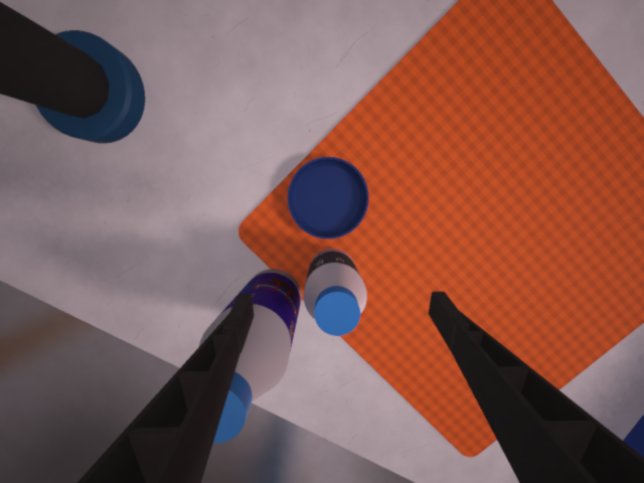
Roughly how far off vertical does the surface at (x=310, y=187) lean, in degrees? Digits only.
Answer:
90
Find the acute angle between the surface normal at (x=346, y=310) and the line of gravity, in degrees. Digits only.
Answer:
0
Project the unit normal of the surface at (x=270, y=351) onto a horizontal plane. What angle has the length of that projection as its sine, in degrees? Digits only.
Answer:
64
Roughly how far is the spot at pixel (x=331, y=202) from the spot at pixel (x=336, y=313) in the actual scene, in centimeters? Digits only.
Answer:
12.6
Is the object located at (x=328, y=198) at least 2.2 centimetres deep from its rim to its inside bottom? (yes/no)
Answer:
no
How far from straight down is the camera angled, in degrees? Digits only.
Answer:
8
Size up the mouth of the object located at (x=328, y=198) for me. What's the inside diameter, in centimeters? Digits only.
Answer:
7.2
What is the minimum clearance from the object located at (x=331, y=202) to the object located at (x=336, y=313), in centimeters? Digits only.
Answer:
1.2
